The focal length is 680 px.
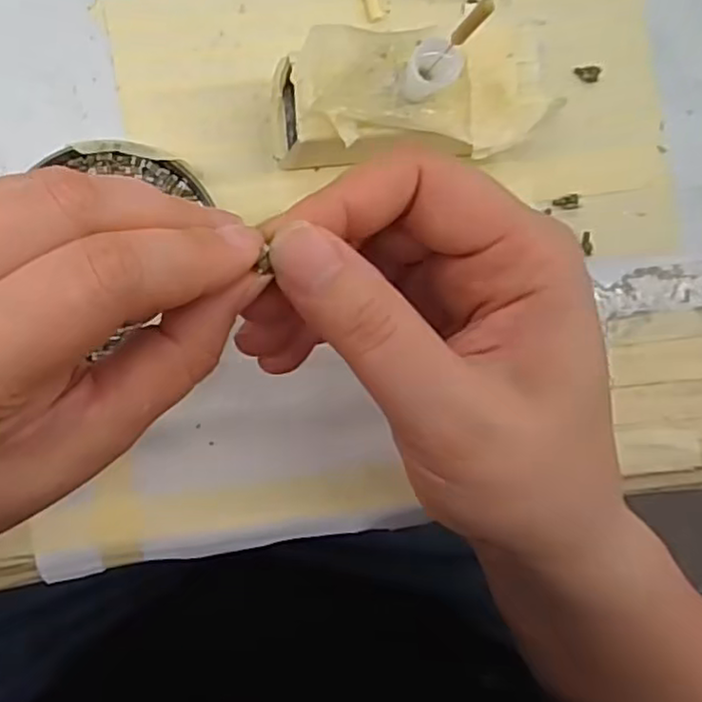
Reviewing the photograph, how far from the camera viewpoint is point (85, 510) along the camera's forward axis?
22.3 centimetres

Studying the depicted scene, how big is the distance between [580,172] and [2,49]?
215 mm

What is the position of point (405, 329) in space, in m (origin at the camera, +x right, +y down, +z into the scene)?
(0.010, -0.005, 0.157)

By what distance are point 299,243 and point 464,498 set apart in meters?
0.072

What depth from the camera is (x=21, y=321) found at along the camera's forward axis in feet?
0.364

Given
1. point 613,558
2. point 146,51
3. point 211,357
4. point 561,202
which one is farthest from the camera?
point 561,202

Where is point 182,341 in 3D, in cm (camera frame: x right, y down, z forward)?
(-4.0, -0.3, 15.1)

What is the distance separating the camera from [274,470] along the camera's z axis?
24.2 centimetres

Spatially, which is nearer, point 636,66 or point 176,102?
point 176,102

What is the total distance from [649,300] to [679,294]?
0.036ft

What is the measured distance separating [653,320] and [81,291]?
8.71 inches

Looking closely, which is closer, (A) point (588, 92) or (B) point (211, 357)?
(B) point (211, 357)

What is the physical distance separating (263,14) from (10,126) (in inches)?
3.97

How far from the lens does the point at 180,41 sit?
233 mm

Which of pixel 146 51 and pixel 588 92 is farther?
pixel 588 92

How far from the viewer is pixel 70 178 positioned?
0.411ft

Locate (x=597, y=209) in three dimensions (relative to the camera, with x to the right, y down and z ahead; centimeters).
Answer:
(8.4, -5.2, 26.9)

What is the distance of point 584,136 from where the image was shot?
269 millimetres

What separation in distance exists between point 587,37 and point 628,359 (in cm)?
11.8

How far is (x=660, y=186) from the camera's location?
0.276 meters

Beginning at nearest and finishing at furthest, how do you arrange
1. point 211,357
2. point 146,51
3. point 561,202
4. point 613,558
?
point 211,357, point 613,558, point 146,51, point 561,202

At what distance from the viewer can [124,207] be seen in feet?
0.433

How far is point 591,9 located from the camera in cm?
27.1
